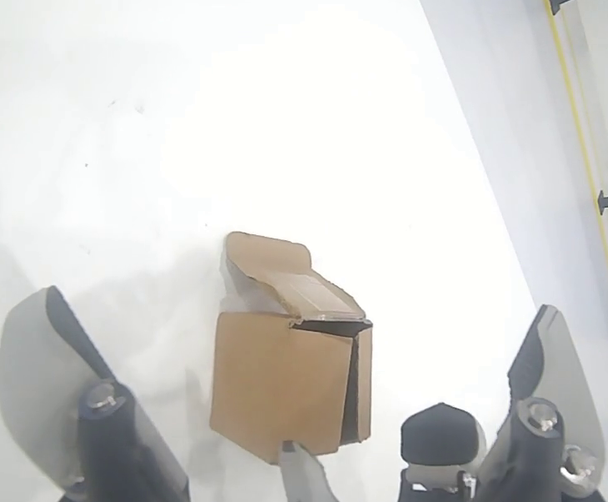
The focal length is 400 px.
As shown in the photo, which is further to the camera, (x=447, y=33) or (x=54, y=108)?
(x=447, y=33)

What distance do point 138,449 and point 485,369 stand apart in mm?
547

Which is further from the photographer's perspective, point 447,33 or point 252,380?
point 447,33

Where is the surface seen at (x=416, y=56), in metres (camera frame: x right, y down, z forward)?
(0.124, -0.214, 0.451)

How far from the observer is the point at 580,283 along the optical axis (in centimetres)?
271.8

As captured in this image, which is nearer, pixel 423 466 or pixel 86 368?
pixel 86 368

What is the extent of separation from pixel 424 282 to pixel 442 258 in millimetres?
46

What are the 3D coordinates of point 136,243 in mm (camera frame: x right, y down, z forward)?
(-105, -4, 256)

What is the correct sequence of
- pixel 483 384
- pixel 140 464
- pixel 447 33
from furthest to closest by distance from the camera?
pixel 447 33 > pixel 483 384 > pixel 140 464

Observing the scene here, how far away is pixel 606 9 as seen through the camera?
234.1 cm

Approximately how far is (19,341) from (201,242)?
194 millimetres

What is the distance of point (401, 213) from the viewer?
42.4 cm

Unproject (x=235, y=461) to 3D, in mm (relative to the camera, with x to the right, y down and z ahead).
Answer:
(-52, 157, 287)

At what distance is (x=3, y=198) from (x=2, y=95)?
54mm

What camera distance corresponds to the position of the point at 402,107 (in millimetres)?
432

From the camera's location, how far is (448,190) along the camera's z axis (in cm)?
48.2

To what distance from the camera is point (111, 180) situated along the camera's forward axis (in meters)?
0.250

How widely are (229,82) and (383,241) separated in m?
0.200

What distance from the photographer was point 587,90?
104.69 inches

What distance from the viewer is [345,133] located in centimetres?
37.7

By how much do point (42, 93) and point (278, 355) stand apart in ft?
0.642

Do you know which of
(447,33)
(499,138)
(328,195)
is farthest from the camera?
(499,138)

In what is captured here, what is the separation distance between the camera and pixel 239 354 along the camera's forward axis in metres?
0.253
